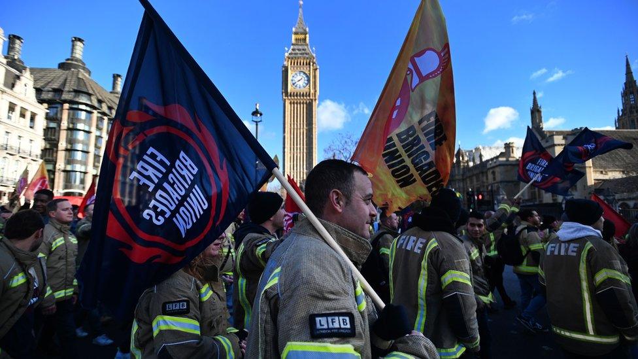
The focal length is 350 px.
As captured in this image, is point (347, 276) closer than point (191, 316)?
Yes

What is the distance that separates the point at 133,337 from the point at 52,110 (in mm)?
53459

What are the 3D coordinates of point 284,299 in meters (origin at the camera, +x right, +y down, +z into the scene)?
(-0.11, 0.40, 1.15)

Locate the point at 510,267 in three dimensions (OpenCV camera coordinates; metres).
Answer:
(6.32, 2.90, 11.49)

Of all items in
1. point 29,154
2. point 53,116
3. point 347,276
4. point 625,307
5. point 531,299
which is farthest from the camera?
point 53,116

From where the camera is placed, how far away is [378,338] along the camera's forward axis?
1328mm

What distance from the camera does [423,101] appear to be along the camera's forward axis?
11.1 ft

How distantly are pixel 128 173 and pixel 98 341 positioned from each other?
4791mm

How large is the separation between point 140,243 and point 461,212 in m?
4.52

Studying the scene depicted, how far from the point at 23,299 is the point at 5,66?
41.5m

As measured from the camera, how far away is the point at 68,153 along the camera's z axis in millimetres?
43625

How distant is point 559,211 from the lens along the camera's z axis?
19156mm

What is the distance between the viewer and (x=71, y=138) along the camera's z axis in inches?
1716

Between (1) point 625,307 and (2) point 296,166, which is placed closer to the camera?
(1) point 625,307

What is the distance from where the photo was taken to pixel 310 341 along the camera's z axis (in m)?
1.07

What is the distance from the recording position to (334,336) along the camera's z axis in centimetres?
108

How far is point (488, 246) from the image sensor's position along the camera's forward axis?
23.2ft

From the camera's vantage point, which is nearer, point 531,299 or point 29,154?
point 531,299

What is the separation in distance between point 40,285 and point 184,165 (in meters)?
2.89

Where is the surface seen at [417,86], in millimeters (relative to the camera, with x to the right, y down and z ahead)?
(967, -912, 3414)

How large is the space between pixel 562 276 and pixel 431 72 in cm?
227

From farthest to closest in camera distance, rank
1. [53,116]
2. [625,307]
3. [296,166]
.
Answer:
[296,166]
[53,116]
[625,307]

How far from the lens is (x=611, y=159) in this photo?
1706 inches
